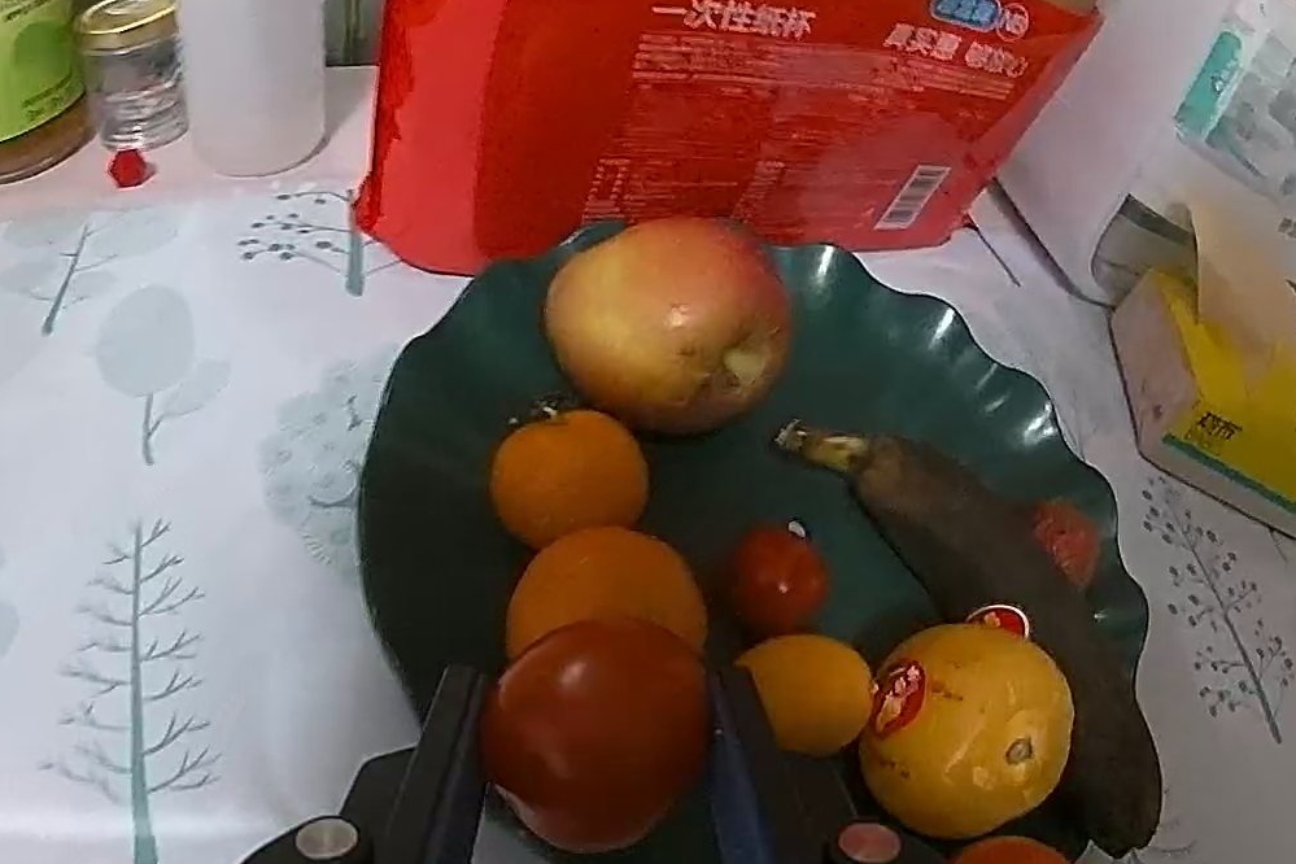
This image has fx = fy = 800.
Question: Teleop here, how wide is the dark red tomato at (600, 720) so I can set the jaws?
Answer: ~3.5cm

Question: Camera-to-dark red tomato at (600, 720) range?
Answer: ~10.8cm

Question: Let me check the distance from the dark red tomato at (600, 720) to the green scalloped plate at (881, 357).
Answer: ~22.1cm

